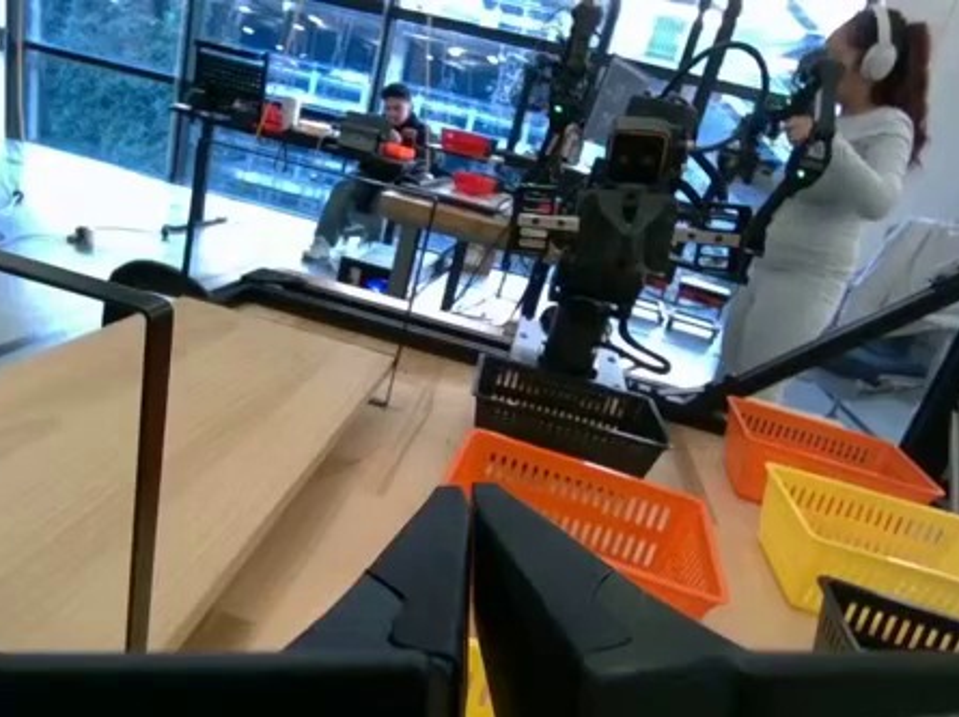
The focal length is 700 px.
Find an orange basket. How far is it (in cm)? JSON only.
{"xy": [641, 524], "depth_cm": 42.9}
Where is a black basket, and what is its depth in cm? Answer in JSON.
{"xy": [871, 623], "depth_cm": 36.8}
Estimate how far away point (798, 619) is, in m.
0.434
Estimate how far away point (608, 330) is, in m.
0.735
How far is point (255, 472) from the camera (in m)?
0.376
